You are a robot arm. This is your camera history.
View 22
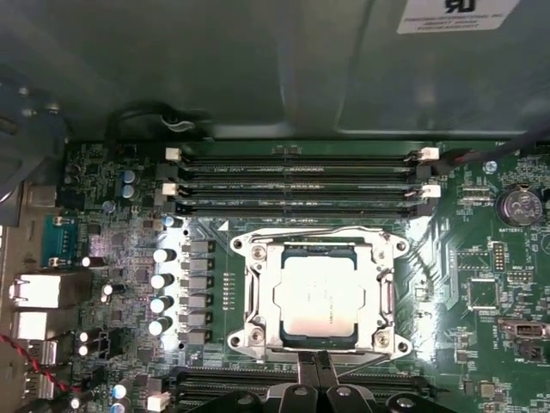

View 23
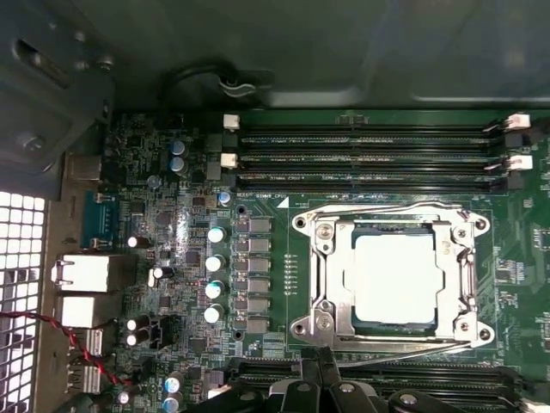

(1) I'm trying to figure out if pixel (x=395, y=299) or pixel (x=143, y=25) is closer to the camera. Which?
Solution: Pretty sure it's pixel (x=143, y=25).
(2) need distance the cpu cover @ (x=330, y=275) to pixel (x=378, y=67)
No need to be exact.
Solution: Close to 101 mm.
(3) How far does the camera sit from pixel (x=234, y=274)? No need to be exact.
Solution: Approximately 181 mm.
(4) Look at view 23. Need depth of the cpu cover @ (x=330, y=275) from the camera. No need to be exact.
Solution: Estimated at 172 mm.
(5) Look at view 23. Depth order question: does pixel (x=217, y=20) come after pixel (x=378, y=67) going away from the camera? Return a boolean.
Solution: false
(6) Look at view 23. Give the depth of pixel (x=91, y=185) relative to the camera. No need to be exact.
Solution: Roughly 178 mm.
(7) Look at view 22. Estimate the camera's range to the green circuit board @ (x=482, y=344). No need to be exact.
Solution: I'd estimate 186 mm.
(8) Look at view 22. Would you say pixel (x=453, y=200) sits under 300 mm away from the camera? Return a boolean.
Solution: true
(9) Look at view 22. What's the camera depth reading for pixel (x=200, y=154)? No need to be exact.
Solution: Roughly 207 mm.
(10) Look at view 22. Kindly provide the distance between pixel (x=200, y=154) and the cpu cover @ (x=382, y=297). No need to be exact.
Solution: approx 134 mm
